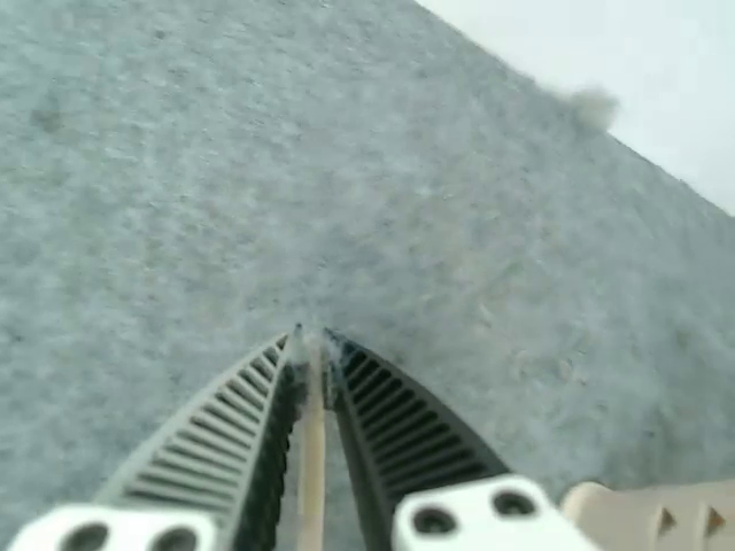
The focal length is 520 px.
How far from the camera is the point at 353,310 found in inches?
8.00

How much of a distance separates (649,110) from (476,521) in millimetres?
312

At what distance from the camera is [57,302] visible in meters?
0.160

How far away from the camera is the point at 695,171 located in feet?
1.073

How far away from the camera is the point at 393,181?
0.780ft

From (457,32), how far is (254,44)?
0.123 m

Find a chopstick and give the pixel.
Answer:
(311, 459)

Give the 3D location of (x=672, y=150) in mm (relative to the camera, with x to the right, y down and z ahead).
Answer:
(194, -74, 323)

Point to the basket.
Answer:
(656, 517)

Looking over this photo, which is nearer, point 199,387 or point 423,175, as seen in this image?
point 199,387

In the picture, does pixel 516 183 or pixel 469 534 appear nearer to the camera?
pixel 469 534

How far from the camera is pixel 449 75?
0.277 m

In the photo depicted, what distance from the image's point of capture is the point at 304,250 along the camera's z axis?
0.204 metres

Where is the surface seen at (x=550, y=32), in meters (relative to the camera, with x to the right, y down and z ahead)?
(0.108, -0.132, 0.291)

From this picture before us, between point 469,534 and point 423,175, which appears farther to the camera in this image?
point 423,175

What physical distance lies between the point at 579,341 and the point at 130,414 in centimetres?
19.6

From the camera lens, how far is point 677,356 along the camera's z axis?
271mm

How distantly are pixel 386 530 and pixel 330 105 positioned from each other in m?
0.198

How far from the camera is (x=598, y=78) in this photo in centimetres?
30.2
